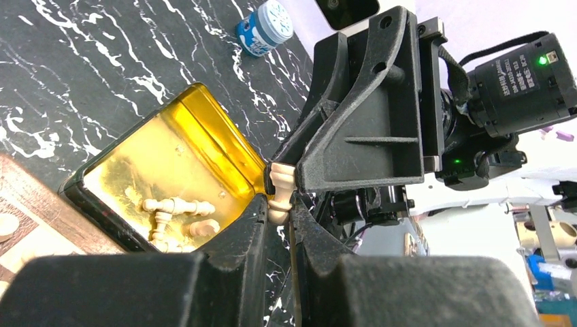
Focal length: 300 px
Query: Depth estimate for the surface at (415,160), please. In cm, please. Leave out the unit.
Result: 16.0
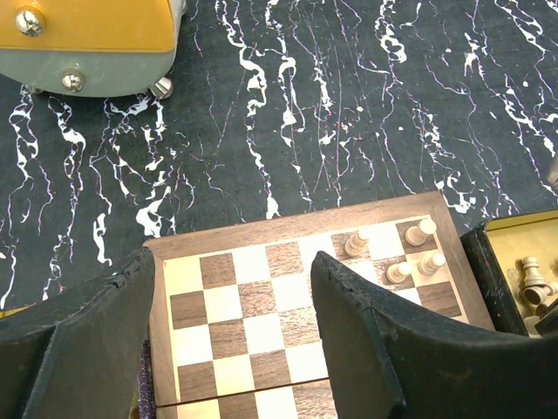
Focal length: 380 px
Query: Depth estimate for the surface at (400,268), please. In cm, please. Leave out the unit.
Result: 33.9
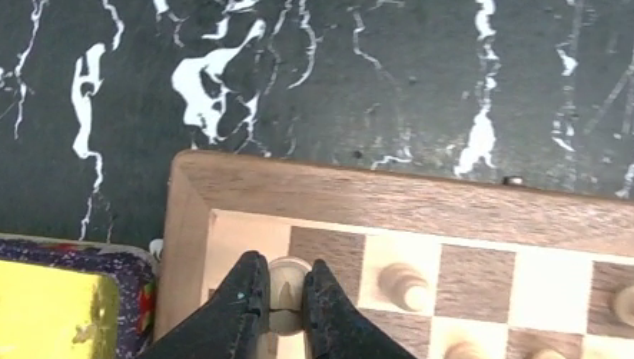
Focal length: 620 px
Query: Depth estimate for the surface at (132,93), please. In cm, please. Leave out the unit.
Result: 27.9
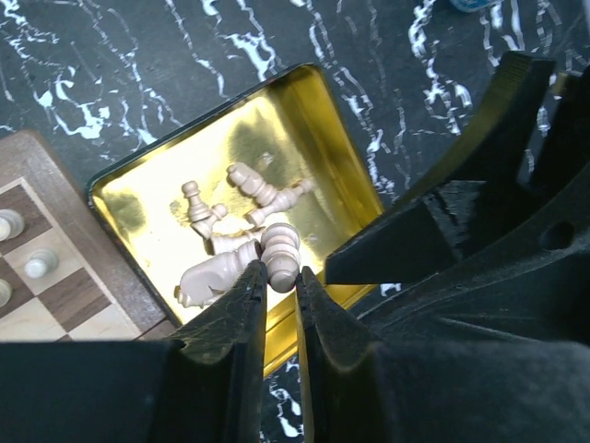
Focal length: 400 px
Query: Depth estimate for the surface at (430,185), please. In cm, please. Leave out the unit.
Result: 17.2
